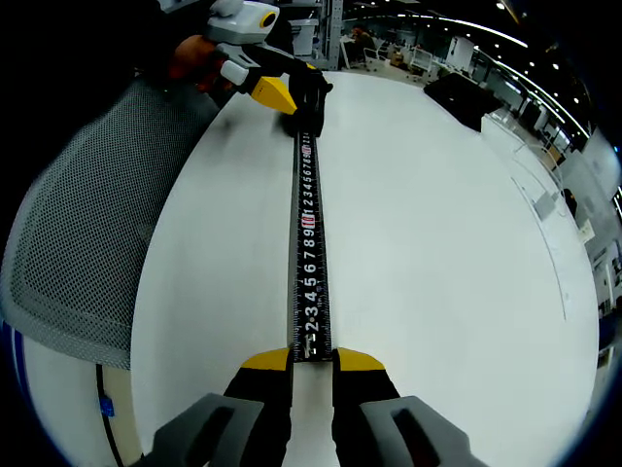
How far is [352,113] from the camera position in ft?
0.927

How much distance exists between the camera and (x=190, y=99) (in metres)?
0.253

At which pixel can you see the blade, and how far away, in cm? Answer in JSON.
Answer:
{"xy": [308, 243], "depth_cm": 15.1}

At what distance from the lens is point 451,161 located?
0.225 metres

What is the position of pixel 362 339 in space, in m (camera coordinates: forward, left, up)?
(0.128, -0.033, -0.063)

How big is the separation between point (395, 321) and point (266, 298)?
0.094m

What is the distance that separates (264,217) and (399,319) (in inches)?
5.44

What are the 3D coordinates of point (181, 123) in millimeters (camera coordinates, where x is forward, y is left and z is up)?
(241, 216, 203)

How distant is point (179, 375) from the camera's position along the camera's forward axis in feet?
0.358

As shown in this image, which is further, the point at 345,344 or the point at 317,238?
the point at 317,238

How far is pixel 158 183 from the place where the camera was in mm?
205

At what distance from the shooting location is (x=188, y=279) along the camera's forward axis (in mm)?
147

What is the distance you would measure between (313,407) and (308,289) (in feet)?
0.270

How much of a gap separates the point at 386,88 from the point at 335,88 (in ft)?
0.488

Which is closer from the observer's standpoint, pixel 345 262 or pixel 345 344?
pixel 345 344

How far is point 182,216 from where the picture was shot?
178 mm

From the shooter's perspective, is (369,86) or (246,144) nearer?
(246,144)

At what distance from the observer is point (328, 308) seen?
0.129 meters
